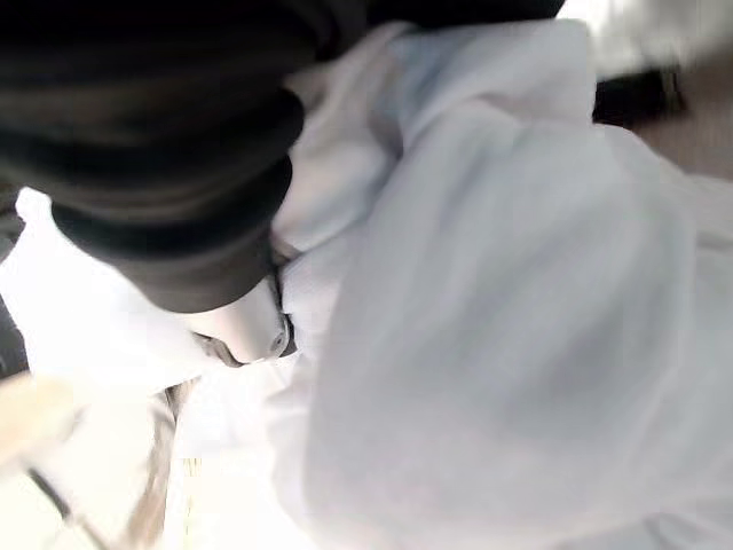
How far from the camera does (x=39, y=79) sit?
0.081 m

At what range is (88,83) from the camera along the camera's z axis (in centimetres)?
8.4

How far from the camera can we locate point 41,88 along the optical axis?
8.4 centimetres

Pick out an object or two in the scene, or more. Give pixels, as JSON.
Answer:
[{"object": "cloth", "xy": [505, 322]}]

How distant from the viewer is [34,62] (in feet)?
0.254
